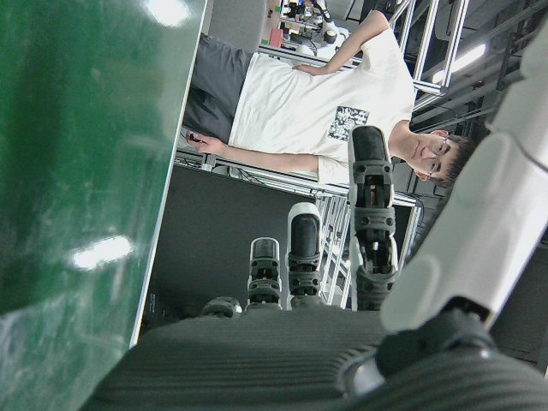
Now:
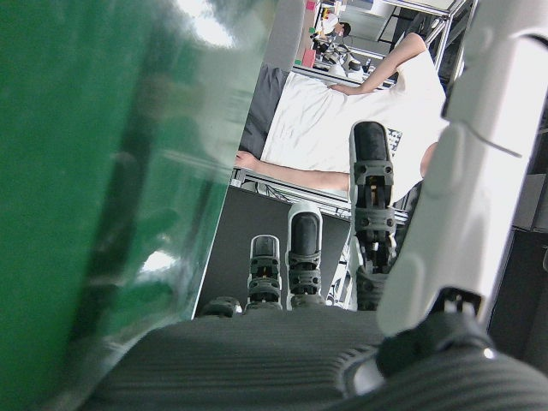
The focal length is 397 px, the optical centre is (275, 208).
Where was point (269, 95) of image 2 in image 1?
[233, 78]
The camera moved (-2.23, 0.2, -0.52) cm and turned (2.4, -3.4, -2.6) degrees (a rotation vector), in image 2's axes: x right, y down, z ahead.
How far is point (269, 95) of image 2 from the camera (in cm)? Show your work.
Same point in image 1: (233, 78)
Lens distortion: small
Corrected for the turn = (233, 78) rotated by (-2.4, 3.4, 2.6) degrees = (263, 95)
Parallax in x = 263 − 269 = -6 px, too small to triangulate
Depth by eye ≈ 142.2 cm
